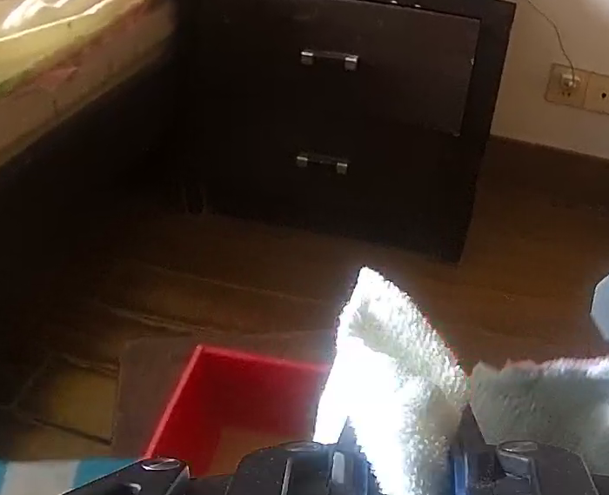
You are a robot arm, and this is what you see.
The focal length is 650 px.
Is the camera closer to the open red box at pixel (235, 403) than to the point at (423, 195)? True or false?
True
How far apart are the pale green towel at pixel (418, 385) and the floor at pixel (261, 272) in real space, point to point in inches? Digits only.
39.5
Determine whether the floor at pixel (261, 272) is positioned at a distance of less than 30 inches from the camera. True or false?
False
